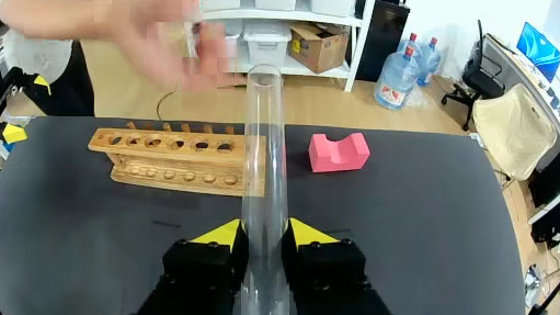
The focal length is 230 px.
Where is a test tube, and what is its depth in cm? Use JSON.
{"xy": [263, 135], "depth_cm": 11.8}
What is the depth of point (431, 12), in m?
1.47
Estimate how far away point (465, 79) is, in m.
1.36
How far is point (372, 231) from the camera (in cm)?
27.6
